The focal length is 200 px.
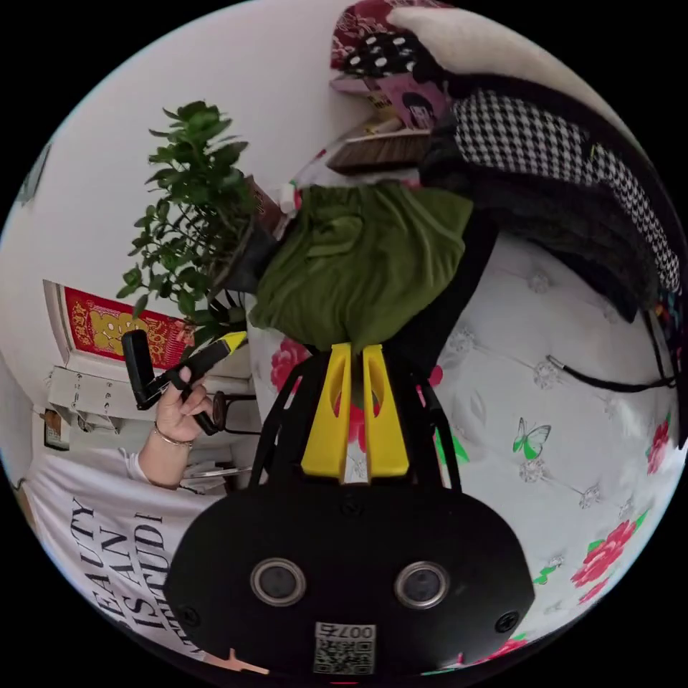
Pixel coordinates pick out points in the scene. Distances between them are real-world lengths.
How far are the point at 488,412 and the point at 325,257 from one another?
27.4 cm

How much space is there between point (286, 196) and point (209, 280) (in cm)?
54.1

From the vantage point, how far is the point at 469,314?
0.241m

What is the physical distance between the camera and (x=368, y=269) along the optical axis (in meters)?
0.195

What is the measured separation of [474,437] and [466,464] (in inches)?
1.43

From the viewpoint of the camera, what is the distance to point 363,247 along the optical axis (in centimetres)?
20.3

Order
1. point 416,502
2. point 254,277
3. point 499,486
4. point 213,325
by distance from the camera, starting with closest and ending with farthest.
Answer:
point 416,502 < point 499,486 < point 254,277 < point 213,325

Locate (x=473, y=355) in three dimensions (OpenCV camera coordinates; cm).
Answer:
(16.8, 0.7, 22.9)

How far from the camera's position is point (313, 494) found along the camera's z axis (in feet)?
0.153

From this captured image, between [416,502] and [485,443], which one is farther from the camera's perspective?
[485,443]

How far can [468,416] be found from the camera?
0.215 metres

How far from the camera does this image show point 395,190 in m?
0.186

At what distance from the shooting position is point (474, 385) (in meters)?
0.220

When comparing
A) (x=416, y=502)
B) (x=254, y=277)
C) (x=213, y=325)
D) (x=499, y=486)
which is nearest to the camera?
(x=416, y=502)

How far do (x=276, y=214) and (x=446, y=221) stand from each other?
2.280 feet

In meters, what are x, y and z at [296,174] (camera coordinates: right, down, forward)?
(-0.206, -0.762, 0.665)

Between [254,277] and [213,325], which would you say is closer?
[254,277]

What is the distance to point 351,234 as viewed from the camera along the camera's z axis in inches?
8.45

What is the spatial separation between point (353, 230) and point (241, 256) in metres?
0.319

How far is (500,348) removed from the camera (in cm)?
20.8

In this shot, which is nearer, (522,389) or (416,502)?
(416,502)

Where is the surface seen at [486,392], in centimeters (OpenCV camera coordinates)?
(17.6, 5.2, 20.9)
